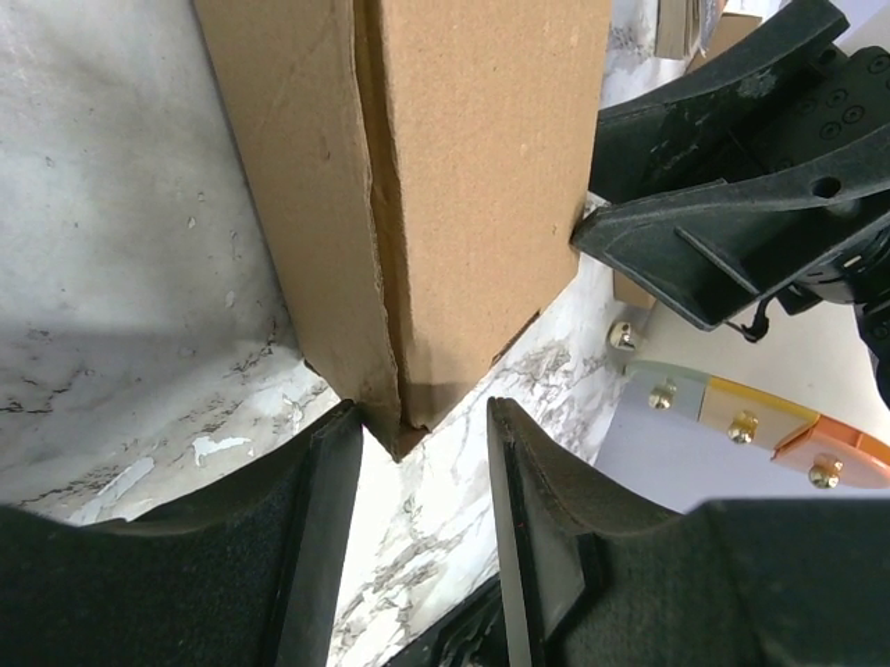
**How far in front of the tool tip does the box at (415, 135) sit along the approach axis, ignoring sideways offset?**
Around 0.8 cm forward.

